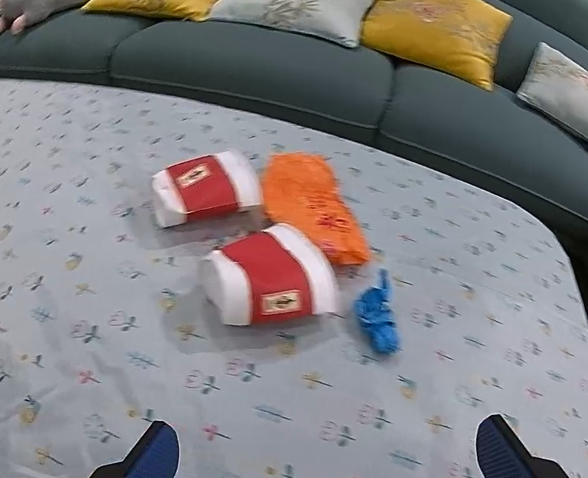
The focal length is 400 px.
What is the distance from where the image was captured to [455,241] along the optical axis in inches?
16.52

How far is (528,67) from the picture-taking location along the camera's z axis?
3.684ft

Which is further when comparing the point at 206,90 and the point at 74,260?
the point at 206,90

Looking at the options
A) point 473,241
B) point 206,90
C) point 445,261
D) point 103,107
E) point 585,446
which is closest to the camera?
point 585,446

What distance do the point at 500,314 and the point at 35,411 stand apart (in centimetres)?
40.6

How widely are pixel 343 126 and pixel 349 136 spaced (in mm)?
30

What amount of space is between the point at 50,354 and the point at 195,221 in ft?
0.58

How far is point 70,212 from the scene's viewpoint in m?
0.35

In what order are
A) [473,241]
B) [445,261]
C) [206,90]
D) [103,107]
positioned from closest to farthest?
[445,261] → [473,241] → [103,107] → [206,90]

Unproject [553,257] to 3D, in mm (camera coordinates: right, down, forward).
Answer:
(335, 13, 447)

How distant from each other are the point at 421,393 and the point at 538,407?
0.12 meters

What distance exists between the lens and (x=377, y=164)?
0.51 m

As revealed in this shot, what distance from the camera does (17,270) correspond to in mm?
291

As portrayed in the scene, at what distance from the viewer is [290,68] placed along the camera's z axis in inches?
34.82

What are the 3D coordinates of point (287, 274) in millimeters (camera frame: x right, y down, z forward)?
(-4, 25, 284)

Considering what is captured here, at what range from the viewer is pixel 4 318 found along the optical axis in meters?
0.26

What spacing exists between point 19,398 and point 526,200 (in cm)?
104.7

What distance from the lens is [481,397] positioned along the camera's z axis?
0.28 meters

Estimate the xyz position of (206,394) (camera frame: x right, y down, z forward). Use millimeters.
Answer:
(-60, 101, 249)

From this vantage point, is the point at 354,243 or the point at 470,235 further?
the point at 470,235

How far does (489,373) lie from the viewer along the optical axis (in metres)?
0.30

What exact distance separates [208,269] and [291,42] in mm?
849

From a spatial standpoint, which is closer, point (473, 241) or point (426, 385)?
point (426, 385)
